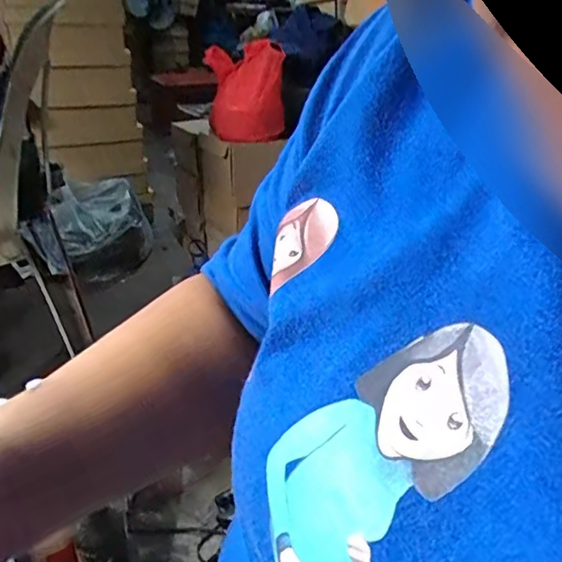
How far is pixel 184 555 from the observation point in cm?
84.5

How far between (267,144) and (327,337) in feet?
3.23

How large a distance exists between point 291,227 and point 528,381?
117mm

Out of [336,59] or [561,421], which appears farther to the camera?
[336,59]

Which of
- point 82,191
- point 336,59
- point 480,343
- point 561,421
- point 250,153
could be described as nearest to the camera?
point 561,421

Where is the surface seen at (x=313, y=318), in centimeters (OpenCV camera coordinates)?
(1.1, 1.3, 18.9)

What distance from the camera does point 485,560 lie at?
12.2 cm

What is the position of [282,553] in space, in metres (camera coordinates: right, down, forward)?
(0.000, 0.078, 0.158)

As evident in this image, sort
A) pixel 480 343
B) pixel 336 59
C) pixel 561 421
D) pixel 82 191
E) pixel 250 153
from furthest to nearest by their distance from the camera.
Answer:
pixel 82 191 > pixel 250 153 > pixel 336 59 > pixel 480 343 > pixel 561 421

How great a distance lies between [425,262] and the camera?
0.578ft

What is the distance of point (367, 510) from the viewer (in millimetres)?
144

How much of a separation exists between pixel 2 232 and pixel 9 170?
0.10m

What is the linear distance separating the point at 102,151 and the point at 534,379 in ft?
6.27

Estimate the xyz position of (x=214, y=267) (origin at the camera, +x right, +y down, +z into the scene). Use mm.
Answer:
(-42, -8, 351)

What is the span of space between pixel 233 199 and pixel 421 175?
3.135 ft

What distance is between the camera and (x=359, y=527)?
0.14m

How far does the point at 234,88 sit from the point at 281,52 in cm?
11.4

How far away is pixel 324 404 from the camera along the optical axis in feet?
0.55

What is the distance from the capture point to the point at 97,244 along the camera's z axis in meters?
1.61

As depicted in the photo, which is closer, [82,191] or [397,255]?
[397,255]

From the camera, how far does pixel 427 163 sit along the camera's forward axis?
0.19 metres

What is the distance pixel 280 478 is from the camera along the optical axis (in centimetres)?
16.7

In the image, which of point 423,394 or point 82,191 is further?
point 82,191
